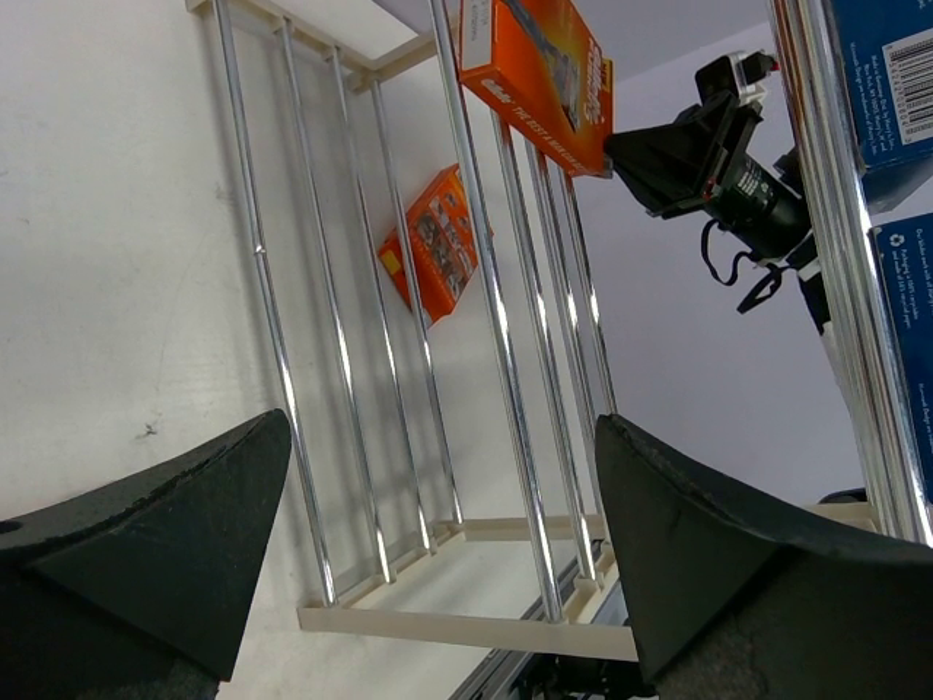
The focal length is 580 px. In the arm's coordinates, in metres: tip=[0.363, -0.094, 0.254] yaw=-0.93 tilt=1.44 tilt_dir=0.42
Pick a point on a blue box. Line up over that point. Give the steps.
Blue box: pixel (885, 35)
Where the gripper would land: (25, 499)
Offset right in the picture ≈ 0.086 m
Offset up in the picture ≈ 0.153 m
Picture right, in the arm's axes = (cos(yaw), sin(yaw)) = (cos(-0.93), sin(-0.93)) = (0.598, -0.802)
Picture up, in the arm's axes = (-sin(yaw), cos(yaw)) = (0.802, 0.598)
Move = offset right × picture right + offset up × picture up = 0.086 × (0.598, -0.802) + 0.153 × (0.802, 0.598) = (0.174, 0.023) m
Target = tip + move = (0.363, -0.094) + (0.174, 0.023) = (0.537, -0.071) m
Distance to move = √(0.174² + 0.023²) = 0.176 m
Already lined up (within 0.02 m)? 0.176 ≥ 0.02, so no
